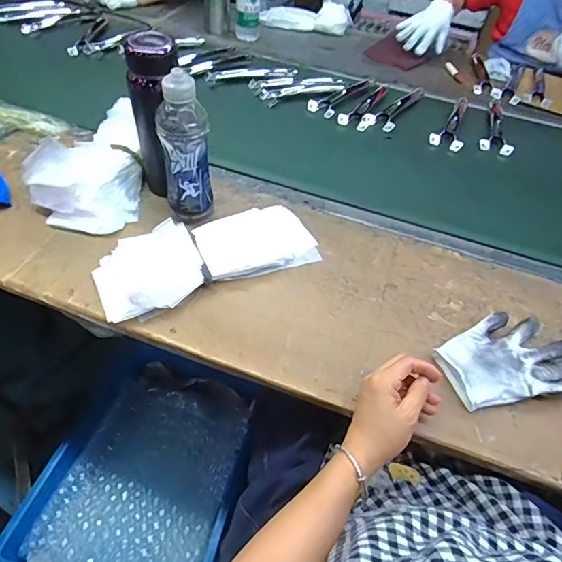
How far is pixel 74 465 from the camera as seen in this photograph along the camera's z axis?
87.1 centimetres

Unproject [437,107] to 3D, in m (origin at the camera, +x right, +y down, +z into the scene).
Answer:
(0.367, -0.407, 1.022)

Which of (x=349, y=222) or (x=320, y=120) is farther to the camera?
(x=320, y=120)

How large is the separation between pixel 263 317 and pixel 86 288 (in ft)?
0.80

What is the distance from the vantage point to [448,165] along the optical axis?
0.92 m

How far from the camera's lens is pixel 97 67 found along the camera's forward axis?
117.0 cm

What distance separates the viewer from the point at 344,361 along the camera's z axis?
0.57 m

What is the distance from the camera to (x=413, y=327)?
60.7 cm

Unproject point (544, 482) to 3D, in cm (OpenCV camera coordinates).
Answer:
(28.4, 21.6, 48.9)

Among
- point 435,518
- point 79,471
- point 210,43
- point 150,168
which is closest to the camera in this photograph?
point 435,518

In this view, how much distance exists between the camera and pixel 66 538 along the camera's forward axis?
2.652 ft

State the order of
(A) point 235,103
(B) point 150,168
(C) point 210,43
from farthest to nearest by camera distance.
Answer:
(C) point 210,43, (A) point 235,103, (B) point 150,168

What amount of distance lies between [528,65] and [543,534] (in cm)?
119.7

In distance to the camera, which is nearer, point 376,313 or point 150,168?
point 376,313

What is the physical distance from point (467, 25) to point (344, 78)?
1.991 ft

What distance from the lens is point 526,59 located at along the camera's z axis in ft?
3.96

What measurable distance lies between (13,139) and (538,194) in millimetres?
1057

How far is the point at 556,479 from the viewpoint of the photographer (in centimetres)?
48.6

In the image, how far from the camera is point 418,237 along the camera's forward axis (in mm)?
713

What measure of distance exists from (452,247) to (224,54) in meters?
0.80

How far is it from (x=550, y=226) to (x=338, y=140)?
1.787ft

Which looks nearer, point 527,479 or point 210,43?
point 527,479

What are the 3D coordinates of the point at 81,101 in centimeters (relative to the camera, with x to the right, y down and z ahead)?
(-55.8, -50.2, 122.8)
